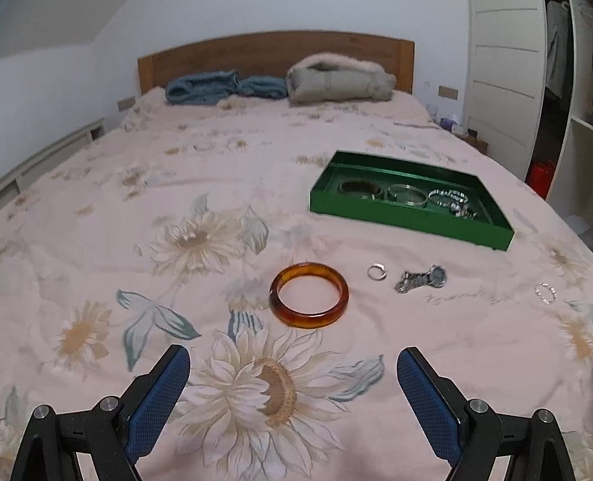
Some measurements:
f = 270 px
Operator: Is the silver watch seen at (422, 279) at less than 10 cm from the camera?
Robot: no
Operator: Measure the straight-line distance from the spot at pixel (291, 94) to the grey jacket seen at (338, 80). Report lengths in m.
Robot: ~0.243 m
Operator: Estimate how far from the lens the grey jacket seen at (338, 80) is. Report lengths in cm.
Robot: ~113.4 cm
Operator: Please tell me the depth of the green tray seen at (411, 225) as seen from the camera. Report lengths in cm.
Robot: ~33.8 cm
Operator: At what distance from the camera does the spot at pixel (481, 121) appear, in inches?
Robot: ~55.6 in
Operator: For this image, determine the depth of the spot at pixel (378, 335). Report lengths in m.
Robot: ~0.213 m
